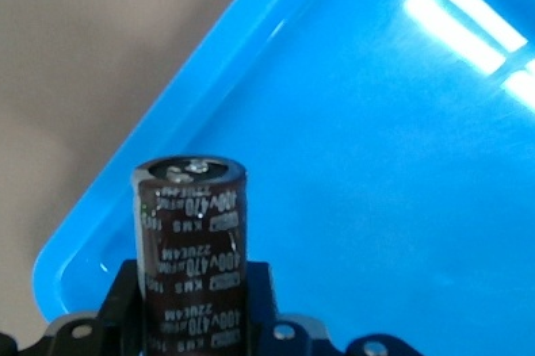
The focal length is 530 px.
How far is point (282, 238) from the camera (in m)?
0.25
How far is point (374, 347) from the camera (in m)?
0.11
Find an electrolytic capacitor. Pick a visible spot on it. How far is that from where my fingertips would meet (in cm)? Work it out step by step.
Where the fingertips would meet: pixel (194, 309), depth ≈ 16.4 cm
Electrolytic capacitor: pixel (190, 249), depth ≈ 13.4 cm
Forward = object depth - fingertip depth = 13.4 - 16.4 = -3.0 cm
Right of the fingertips ≈ 0.1 cm
Down from the fingertips ≈ -2.7 cm
Straight-line distance = √(forward² + right² + down²) = √((-3.0)² + 0.1² + (-2.7)²) = 4.0 cm
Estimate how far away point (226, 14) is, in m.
0.20
